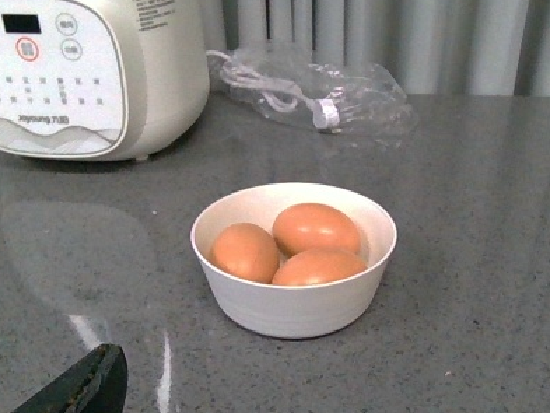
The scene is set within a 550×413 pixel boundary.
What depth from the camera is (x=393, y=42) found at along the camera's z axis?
28.28 inches

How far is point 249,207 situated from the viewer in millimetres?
363

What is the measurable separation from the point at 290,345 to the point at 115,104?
0.268 metres

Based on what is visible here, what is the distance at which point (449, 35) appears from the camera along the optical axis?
2.306 ft

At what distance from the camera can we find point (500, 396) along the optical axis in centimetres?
26.4

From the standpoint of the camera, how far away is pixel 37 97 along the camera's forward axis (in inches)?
18.55

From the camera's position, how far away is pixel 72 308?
0.337 metres

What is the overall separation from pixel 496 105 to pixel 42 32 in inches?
19.92

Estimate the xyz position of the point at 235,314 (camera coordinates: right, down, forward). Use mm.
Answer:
(-22, 60, 308)

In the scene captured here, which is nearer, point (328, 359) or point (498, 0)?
point (328, 359)

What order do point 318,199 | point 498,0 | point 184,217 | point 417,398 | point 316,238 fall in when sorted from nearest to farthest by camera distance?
point 417,398
point 316,238
point 318,199
point 184,217
point 498,0

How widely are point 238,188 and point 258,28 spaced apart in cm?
29.7

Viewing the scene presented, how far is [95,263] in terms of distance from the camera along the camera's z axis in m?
0.381

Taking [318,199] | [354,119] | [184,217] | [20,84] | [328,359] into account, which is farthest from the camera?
[354,119]

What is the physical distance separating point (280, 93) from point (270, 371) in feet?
1.426

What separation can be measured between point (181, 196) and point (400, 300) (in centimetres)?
21.4

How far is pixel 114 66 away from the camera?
0.453 m

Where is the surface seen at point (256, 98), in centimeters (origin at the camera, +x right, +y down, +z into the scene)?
(-2.1, -12.8, 67.3)

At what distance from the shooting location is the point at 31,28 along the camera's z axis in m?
0.446

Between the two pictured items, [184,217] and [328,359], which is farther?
[184,217]

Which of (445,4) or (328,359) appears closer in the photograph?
(328,359)

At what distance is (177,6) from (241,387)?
0.349 m

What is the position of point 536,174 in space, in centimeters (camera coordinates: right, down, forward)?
(23.5, -2.9, 49.2)
